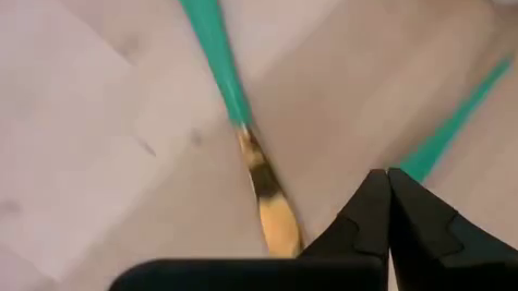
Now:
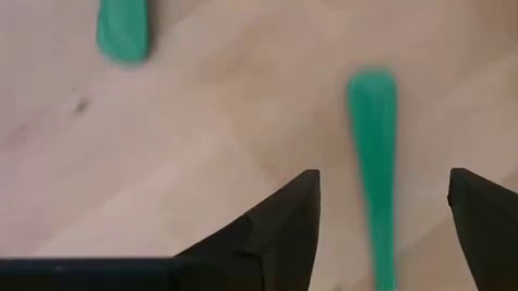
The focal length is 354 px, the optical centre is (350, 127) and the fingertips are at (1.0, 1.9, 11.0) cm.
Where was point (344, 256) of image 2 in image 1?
[195, 98]
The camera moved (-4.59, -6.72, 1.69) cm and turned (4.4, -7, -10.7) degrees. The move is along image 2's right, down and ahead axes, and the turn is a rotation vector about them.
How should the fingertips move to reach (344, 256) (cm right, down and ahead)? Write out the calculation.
Same point in image 1: (195, 98)
Lens distortion: small
Without the rotation = (195, 98) rotated by (-4.4, 7, 10.7) degrees = (250, 103)
Disparity in y = 103 - 256 = -153 px
Pixels from centre = 103 - 127 = -24 px
Depth = (focal length * move down - pixels from centre * move ahead) / disparity = (354 * (-6.72) - (-24) * 1.69) / (-153) = (-2378.88 - (-40.56)) / (-153) = -2338.32 / (-153) = 15.3 cm
Right of the camera = (x - centre x) * depth / focal length = (344 - 350) * 15.3 / 354 = -0.3 cm
Down from the camera = (y - centre y) * depth / focal length = (256 - 127) * 15.3 / 354 = 5.6 cm
From the fingertips = (right, down, depth) - fingertips = (-0.3, 5.6, 15.3) - (1.0, 1.9, 11.0) = (-1.3, 3.7, 4.3) cm
Between the fingers? no
